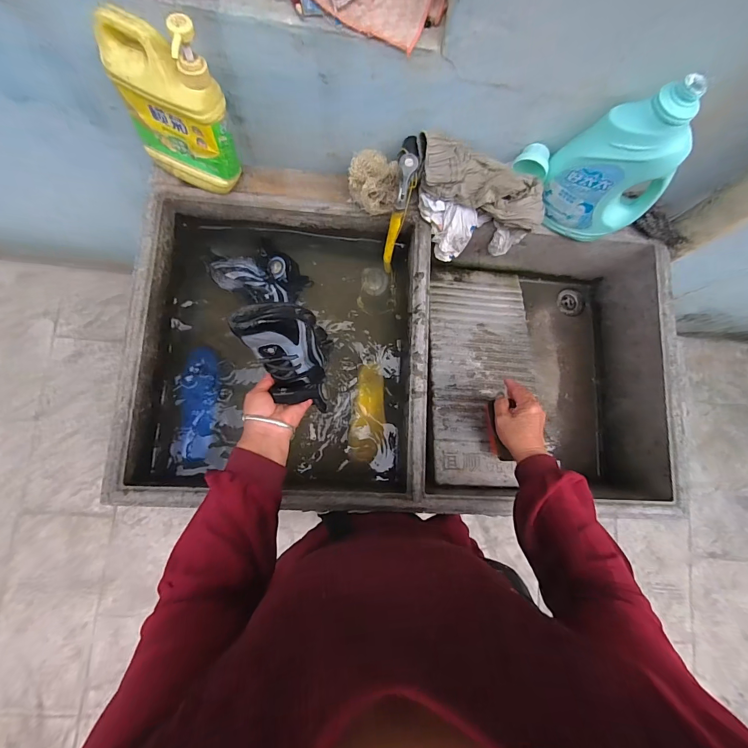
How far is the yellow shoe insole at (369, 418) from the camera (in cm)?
69.9
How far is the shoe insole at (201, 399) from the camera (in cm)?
67.5
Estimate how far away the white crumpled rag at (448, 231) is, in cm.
68.1
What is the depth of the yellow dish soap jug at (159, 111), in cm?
51.7
